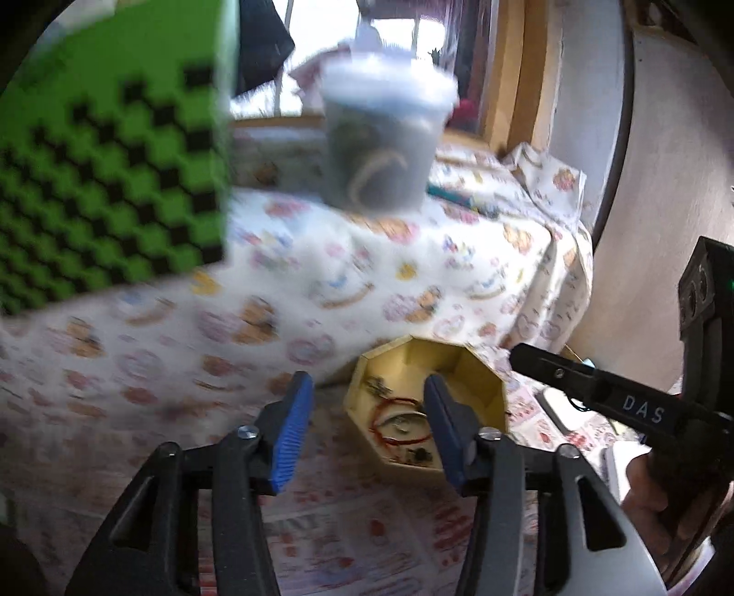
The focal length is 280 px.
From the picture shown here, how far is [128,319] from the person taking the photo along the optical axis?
0.420ft

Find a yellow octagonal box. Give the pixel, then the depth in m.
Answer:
(476, 366), 0.228 m

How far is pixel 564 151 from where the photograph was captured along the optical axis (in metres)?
0.278

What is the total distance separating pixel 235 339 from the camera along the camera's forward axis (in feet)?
0.566

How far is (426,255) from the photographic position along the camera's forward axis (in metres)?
0.186

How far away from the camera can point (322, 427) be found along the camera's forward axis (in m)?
0.207

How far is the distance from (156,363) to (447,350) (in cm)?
23.8

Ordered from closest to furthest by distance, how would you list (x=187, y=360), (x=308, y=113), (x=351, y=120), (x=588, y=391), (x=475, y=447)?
1. (x=475, y=447)
2. (x=588, y=391)
3. (x=351, y=120)
4. (x=187, y=360)
5. (x=308, y=113)

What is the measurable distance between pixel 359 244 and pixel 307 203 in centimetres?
5.0

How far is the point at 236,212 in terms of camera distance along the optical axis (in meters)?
0.165

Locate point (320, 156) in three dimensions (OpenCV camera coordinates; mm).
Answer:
(-39, -132, 222)

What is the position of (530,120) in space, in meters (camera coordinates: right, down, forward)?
(0.229, -0.257, 0.277)

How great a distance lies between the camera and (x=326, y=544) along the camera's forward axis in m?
0.132

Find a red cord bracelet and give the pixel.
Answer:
(398, 420)

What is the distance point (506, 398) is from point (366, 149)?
0.204 metres

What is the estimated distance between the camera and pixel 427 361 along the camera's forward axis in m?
0.257

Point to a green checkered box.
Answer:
(110, 174)

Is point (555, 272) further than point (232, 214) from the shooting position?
Yes

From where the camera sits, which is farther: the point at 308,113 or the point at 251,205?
the point at 308,113
